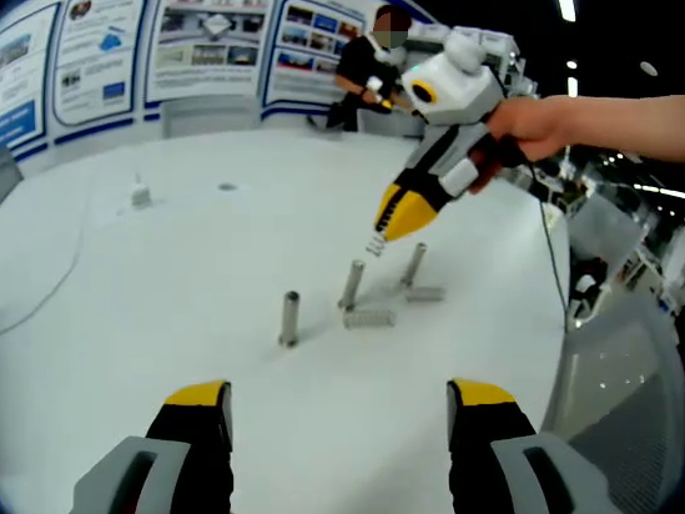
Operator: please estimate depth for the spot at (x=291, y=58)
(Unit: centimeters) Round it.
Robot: around 179 cm
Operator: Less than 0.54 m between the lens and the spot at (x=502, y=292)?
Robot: yes
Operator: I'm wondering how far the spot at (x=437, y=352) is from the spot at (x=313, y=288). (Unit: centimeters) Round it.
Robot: around 15 cm
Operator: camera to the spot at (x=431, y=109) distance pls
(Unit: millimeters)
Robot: around 206 mm
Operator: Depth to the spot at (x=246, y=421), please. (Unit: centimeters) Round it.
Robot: around 15 cm
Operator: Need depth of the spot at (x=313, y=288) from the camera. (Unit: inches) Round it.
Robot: around 11 in
